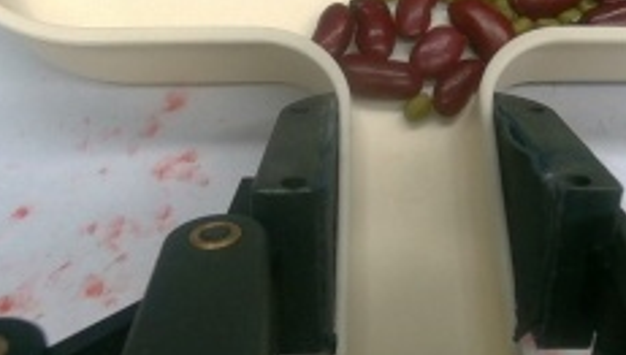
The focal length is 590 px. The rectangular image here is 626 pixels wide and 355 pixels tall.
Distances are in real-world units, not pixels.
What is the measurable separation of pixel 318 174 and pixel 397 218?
0.113 ft

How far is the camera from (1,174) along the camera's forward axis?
12.0cm

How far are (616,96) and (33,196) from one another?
11.8cm

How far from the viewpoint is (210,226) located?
67 mm

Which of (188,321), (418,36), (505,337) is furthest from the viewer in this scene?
(418,36)

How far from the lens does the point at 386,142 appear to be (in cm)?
10.4

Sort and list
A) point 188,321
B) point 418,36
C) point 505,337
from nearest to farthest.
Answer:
point 188,321 → point 505,337 → point 418,36

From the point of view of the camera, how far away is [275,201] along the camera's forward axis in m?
0.067

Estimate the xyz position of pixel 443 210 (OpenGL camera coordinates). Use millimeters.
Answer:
(23, -6, -99)

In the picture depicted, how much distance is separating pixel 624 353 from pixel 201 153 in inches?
3.30

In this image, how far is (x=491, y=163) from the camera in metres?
0.086

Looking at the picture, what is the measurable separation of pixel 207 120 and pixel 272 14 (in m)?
0.025

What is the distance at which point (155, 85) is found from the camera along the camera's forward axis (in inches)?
4.85

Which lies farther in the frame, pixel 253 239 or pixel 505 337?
pixel 505 337

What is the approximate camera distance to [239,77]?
0.361ft

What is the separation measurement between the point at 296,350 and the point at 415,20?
0.213ft

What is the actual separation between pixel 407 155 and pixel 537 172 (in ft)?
0.118

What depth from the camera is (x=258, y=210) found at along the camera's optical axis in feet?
0.224

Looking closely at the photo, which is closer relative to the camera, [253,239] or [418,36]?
[253,239]

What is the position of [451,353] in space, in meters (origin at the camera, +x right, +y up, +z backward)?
(0.022, -0.028, -0.090)

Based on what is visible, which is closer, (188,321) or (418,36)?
(188,321)

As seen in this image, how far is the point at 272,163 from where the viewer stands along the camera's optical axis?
74 mm

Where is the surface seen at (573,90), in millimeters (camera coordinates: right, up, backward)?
(52, 17, -113)
